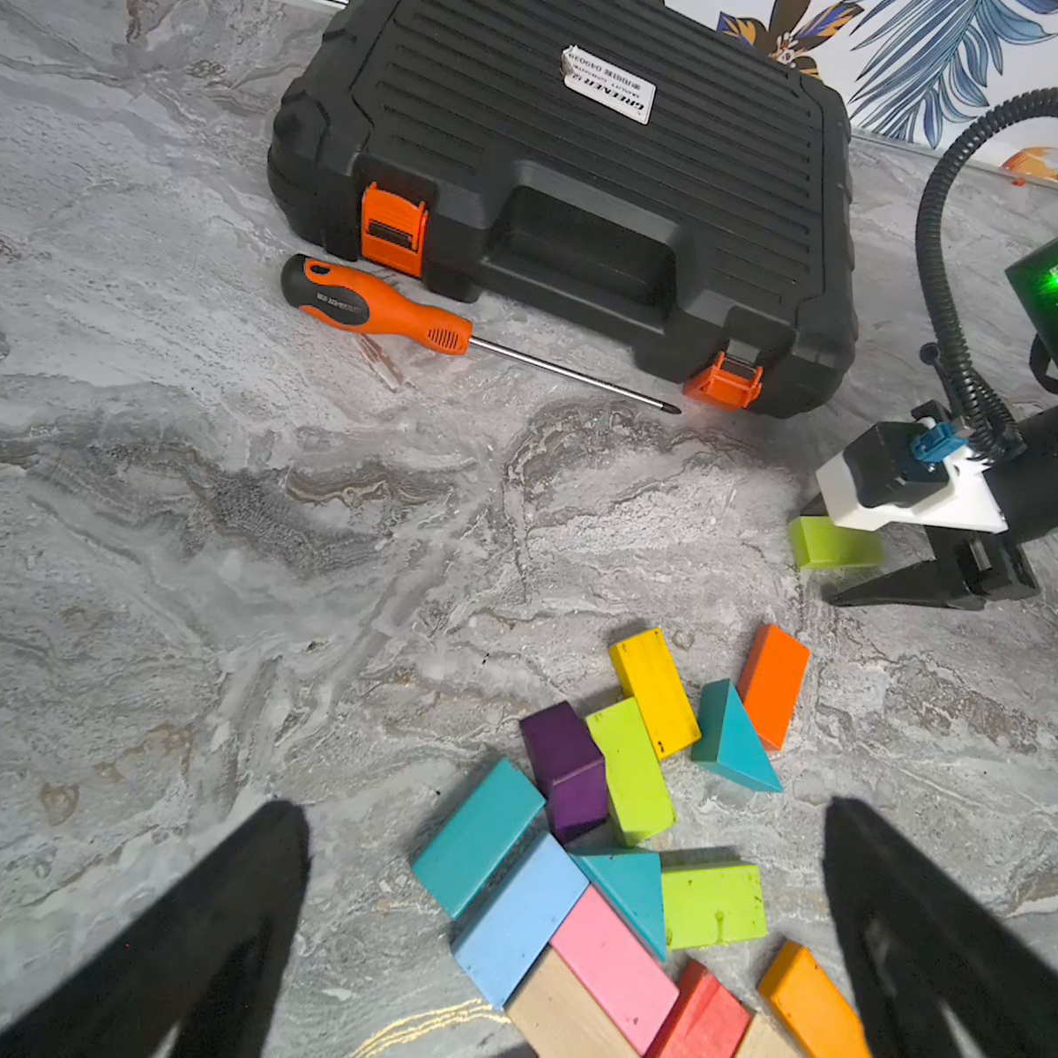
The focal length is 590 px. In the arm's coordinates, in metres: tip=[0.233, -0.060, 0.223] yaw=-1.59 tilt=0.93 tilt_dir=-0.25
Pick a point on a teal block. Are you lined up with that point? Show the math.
Teal block: at (489, 821)
Where the gripper would land if it went straight down: (438, 807)
Offset right in the image ≈ 0.023 m
Offset up in the image ≈ -0.006 m
Image right, in the arm's axes = (cos(yaw), sin(yaw)) = (cos(-1.59), sin(-1.59)) = (-0.019, -1.000)
Image up, in the arm's axes = (-sin(yaw), cos(yaw)) = (1.000, -0.019)
Move = offset right · image right + offset up · image up = 0.023 · (-0.019, -1.000) + (-0.006) · (1.000, -0.019) = (-0.006, -0.023) m
Target = tip + move = (0.233, -0.060) + (-0.006, -0.023) = (0.227, -0.083) m
Distance to move = √((-0.006)² + (-0.023)²) = 0.024 m
Lined up (within 0.02 m)? 0.024 ≥ 0.02, so no
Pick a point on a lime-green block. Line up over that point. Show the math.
Lime-green block: at (824, 545)
Where the gripper would land if it went straight down: (438, 807)
Offset right in the image ≈ 0.234 m
Offset up in the image ≈ 0.142 m
Image right, in the arm's axes = (cos(yaw), sin(yaw)) = (cos(-1.59), sin(-1.59)) = (-0.019, -1.000)
Image up, in the arm's axes = (-sin(yaw), cos(yaw)) = (1.000, -0.019)
Move = offset right · image right + offset up · image up = 0.234 · (-0.019, -1.000) + 0.142 · (1.000, -0.019) = (0.138, -0.237) m
Target = tip + move = (0.233, -0.060) + (0.138, -0.237) = (0.371, -0.297) m
Distance to move = √(0.138² + (-0.237)²) = 0.274 m
Lined up before moving (within 0.02 m)? 0.274 ≥ 0.02, so no
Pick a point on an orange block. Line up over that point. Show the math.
Orange block: at (778, 663)
Where the gripper would land if it went straight down: (438, 807)
Offset right in the image ≈ 0.189 m
Offset up in the image ≈ 0.070 m
Image right, in the arm's axes = (cos(yaw), sin(yaw)) = (cos(-1.59), sin(-1.59)) = (-0.019, -1.000)
Image up, in the arm's axes = (-sin(yaw), cos(yaw)) = (1.000, -0.019)
Move = offset right · image right + offset up · image up = 0.189 · (-0.019, -1.000) + 0.070 · (1.000, -0.019) = (0.066, -0.190) m
Target = tip + move = (0.233, -0.060) + (0.066, -0.190) = (0.299, -0.250) m
Distance to move = √(0.066² + (-0.190)²) = 0.201 m
Lined up before moving (within 0.02 m)? 0.201 ≥ 0.02, so no
